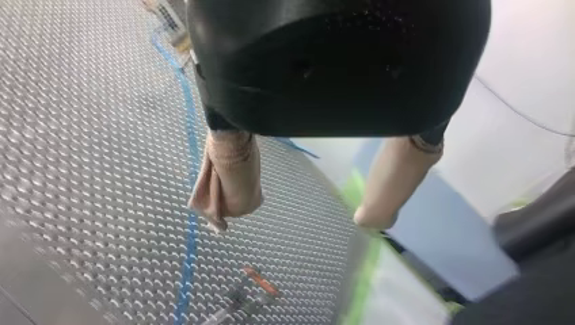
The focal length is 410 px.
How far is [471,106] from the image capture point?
1.575m

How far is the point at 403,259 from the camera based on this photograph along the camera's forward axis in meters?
1.042

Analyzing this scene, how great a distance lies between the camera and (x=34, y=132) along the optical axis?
1.730 ft

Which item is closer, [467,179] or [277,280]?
[277,280]

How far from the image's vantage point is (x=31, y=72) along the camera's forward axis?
1.919 feet

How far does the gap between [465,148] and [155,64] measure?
125.7cm

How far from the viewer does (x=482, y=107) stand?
156.1cm

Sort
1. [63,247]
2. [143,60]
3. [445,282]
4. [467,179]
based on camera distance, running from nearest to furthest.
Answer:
[63,247], [143,60], [445,282], [467,179]

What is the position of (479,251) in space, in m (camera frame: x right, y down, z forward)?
(0.576, 0.234, 1.273)

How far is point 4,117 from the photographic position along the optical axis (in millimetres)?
510

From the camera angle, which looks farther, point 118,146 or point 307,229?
point 307,229

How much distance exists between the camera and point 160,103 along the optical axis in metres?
0.748

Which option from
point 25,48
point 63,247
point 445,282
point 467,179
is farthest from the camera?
point 467,179

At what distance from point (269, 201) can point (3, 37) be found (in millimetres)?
489

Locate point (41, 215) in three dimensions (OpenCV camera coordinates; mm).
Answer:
(-281, 46, 463)

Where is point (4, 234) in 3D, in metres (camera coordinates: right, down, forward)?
(-0.295, 0.061, 0.422)

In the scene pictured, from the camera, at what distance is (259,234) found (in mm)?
707

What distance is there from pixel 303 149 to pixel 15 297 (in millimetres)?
732

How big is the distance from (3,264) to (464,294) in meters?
0.980

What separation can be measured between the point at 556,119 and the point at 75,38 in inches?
59.63

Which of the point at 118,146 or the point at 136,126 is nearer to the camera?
the point at 118,146

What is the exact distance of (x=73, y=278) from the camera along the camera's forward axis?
44.4 cm

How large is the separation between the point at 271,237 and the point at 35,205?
0.369 metres
